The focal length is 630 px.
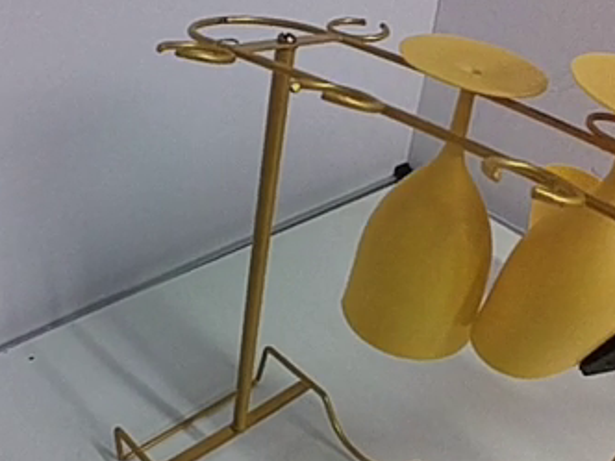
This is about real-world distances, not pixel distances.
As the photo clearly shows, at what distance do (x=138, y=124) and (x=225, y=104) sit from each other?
0.354 ft

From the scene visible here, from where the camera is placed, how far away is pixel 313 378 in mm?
568

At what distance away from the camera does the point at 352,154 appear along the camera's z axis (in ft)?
2.87

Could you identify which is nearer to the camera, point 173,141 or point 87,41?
point 87,41

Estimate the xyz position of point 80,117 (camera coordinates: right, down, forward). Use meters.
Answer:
(-0.201, -0.103, 0.535)

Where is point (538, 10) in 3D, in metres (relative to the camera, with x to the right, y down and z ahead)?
(0.303, -0.289, 0.759)

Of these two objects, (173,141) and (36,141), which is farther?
(173,141)

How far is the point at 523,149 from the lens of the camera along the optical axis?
843 mm

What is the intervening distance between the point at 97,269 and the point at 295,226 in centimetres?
25.8

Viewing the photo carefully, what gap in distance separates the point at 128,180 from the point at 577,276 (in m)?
0.45

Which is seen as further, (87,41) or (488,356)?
(87,41)

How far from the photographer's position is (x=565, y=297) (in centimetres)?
28.8

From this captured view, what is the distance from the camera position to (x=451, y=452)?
51.0 cm

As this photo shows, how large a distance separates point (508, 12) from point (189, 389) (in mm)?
626

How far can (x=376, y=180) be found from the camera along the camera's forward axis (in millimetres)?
945

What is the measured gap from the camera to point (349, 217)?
0.82 m

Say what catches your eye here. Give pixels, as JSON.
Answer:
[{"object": "wine glass rack", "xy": [260, 249]}]

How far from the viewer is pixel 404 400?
55.7 cm
